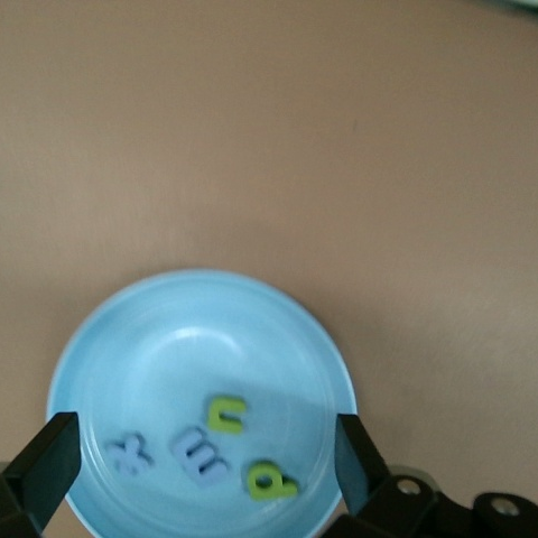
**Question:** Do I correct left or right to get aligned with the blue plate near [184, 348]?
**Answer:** left

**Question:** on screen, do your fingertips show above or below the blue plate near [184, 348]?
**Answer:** below

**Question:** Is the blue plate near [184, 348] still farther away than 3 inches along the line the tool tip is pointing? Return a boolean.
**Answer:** true

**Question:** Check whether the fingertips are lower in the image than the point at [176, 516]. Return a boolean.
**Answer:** false

